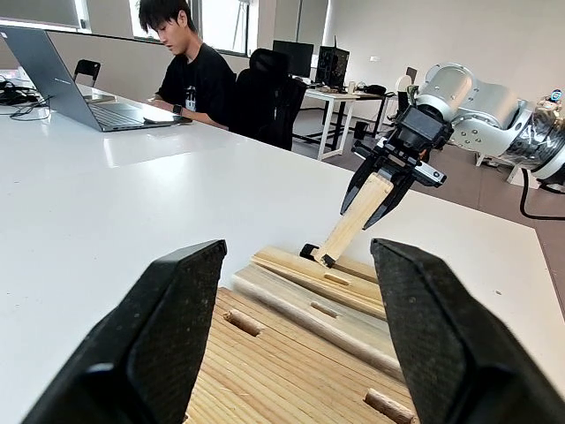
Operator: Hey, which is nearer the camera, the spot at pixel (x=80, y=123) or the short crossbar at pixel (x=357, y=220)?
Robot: The short crossbar at pixel (x=357, y=220)
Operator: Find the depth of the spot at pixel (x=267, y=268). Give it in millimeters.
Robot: ~315 millimeters
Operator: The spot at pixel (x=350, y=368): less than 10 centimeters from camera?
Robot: No
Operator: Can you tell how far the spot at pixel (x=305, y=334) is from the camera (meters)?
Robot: ~0.240 meters
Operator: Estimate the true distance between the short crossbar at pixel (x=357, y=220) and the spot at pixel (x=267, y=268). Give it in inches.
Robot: ~4.6 inches
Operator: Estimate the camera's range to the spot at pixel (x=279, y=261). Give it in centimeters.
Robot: ~32.7 centimeters
